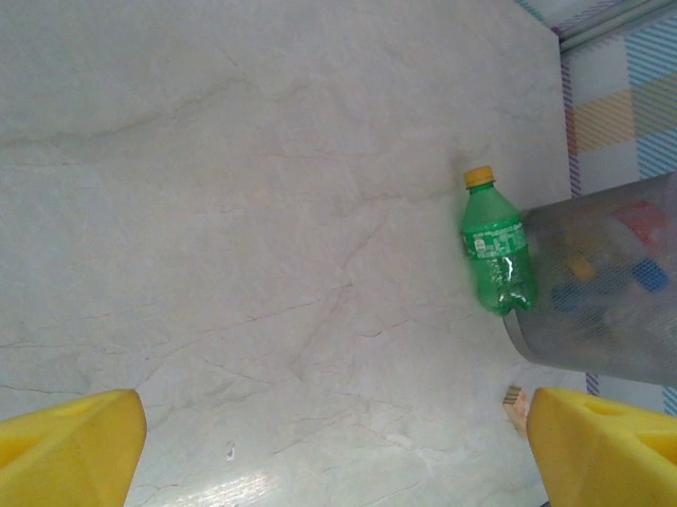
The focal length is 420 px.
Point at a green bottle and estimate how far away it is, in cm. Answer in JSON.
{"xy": [493, 255], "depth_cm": 43.0}
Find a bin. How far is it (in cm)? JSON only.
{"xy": [613, 306], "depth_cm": 40.4}
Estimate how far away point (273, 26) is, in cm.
33.7
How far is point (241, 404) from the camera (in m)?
0.29
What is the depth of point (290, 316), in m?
0.32
